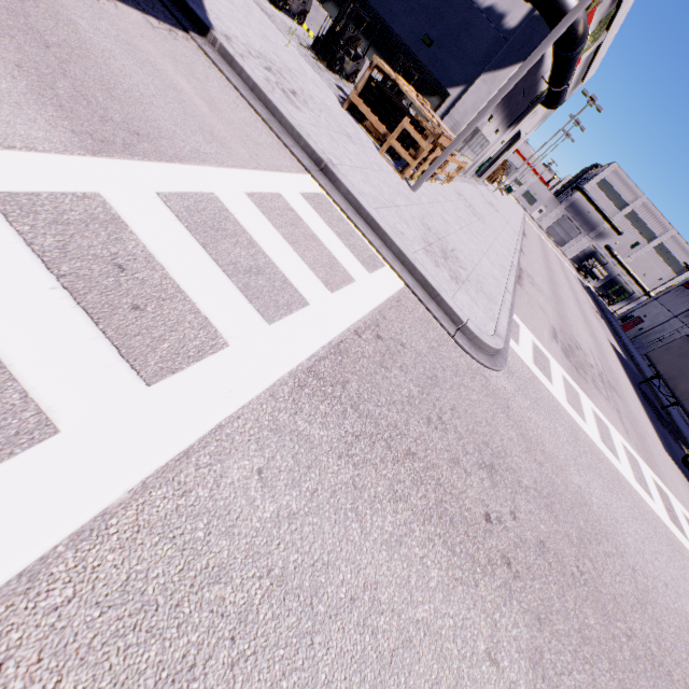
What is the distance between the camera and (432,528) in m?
3.50

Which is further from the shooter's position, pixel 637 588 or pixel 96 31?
pixel 637 588

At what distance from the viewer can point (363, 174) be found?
817cm

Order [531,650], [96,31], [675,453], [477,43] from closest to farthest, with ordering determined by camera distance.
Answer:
[531,650]
[96,31]
[477,43]
[675,453]

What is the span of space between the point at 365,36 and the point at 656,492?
20986mm

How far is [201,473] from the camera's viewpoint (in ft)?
7.85

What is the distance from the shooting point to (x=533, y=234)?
43062 mm

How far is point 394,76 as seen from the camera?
978 centimetres

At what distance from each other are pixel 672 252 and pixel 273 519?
88642 millimetres

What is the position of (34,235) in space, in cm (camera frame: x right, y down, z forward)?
(-232, -82, 258)

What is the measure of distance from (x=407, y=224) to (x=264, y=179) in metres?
3.92

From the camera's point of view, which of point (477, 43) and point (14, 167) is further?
point (477, 43)

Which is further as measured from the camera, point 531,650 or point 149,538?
point 531,650

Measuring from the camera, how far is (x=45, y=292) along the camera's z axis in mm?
2406

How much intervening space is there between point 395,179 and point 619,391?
585 inches

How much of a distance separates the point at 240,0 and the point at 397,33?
316 inches

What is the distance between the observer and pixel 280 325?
12.3 feet

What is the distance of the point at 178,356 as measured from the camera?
277 cm

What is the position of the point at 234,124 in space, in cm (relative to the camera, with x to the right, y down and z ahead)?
(-188, -374, 586)

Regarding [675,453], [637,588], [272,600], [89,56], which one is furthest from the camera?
[675,453]

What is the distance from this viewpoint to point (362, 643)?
244cm

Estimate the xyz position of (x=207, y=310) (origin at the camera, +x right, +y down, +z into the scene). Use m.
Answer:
(-1.29, -0.32, 3.23)

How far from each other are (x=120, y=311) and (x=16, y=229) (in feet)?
2.92
